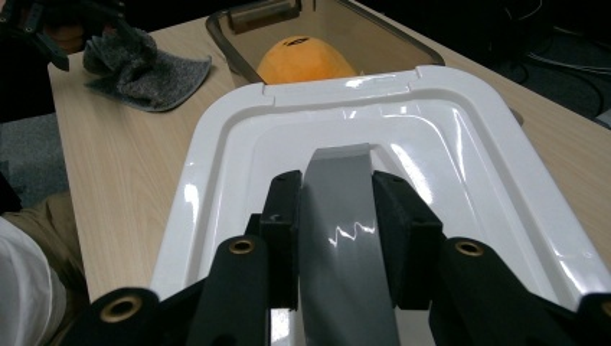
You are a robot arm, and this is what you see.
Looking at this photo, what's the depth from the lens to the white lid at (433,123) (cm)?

That's 17.5 cm.

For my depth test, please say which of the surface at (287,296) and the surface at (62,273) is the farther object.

The surface at (62,273), by depth.

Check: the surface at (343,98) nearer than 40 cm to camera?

yes

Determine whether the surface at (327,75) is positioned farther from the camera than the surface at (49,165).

no

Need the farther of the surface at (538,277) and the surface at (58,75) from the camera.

The surface at (58,75) is further away.

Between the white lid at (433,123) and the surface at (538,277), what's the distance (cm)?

Approximately 9.4 cm.

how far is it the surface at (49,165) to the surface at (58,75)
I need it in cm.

Just about 104.1 cm.

